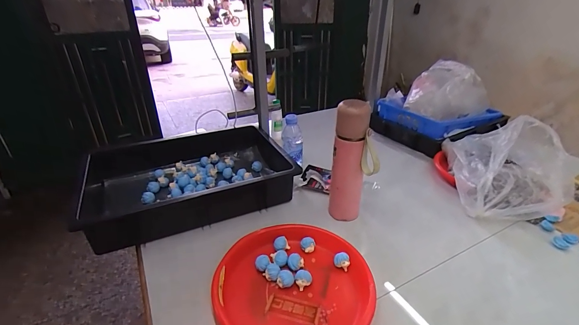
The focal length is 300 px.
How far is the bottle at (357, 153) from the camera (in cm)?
61.1
